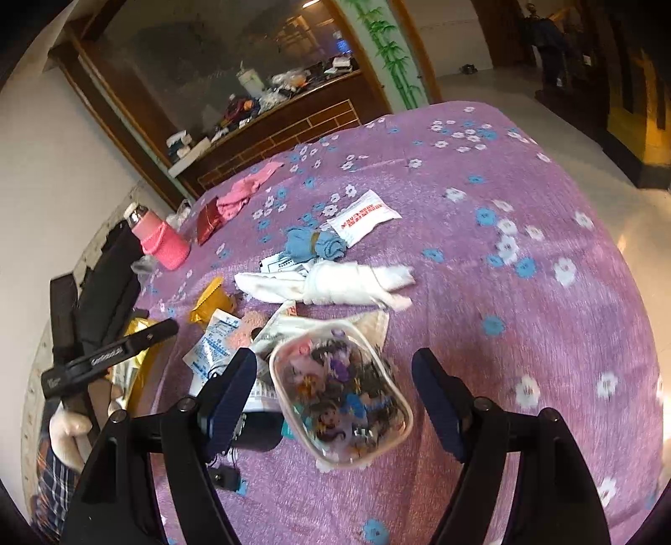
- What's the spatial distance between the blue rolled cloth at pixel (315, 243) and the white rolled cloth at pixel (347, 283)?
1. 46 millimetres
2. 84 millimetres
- 2.
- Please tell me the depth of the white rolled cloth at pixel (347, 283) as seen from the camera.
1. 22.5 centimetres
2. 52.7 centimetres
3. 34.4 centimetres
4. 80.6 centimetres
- 1.
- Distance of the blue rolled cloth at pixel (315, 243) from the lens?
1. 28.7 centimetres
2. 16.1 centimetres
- 1.
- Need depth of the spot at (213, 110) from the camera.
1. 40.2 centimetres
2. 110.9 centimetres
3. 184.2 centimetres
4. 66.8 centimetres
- 2.
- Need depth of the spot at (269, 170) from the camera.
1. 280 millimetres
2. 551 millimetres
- 2.
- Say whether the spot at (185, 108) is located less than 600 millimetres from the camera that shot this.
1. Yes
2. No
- 2.
